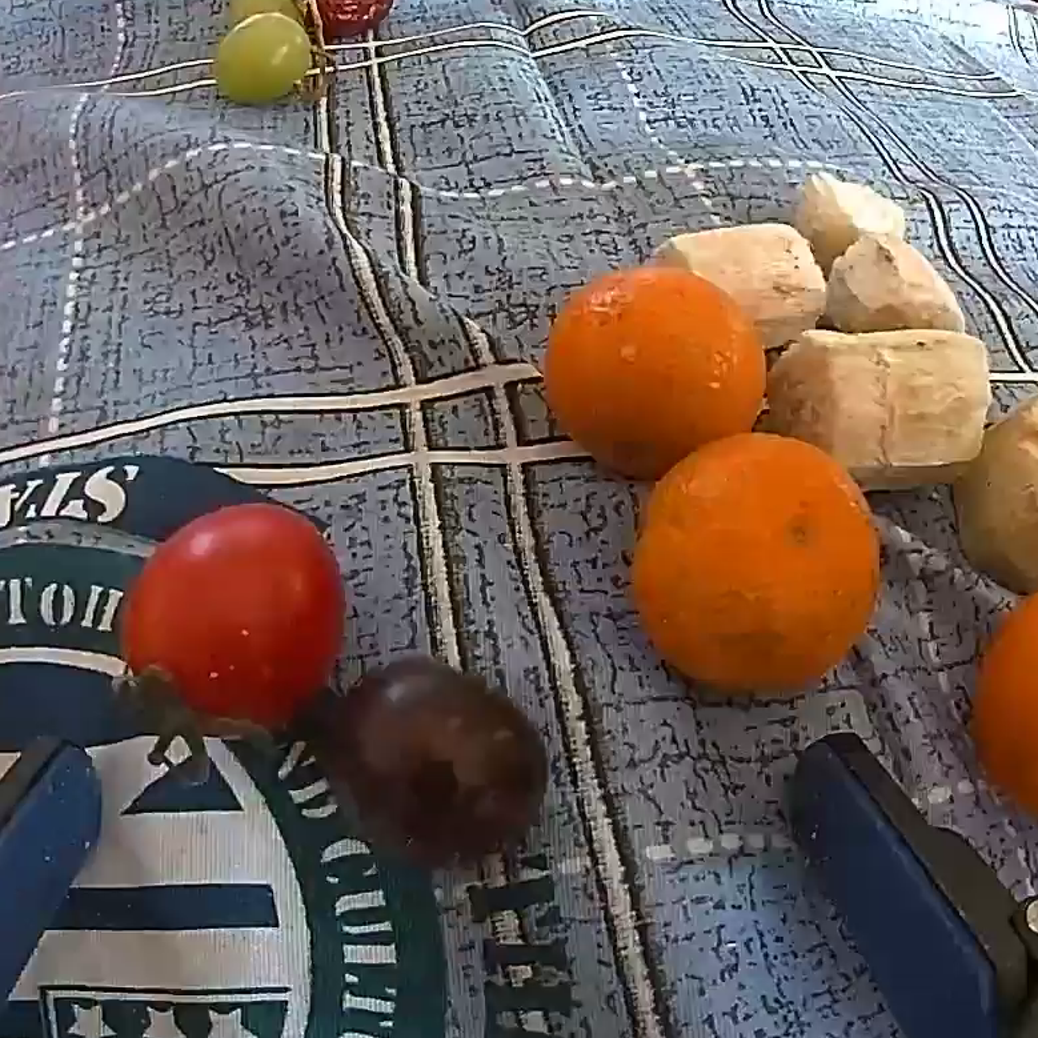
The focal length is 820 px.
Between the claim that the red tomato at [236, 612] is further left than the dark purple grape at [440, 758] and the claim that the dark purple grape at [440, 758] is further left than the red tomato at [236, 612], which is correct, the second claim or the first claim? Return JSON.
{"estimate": "the first claim"}
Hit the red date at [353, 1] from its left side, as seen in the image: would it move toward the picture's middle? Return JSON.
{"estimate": "yes"}
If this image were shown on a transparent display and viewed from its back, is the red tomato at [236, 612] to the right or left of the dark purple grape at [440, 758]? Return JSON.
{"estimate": "right"}
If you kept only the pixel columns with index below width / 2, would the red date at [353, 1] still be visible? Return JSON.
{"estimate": "yes"}
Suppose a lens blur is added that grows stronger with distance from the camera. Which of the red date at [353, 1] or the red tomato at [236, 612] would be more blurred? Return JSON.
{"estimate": "the red date"}
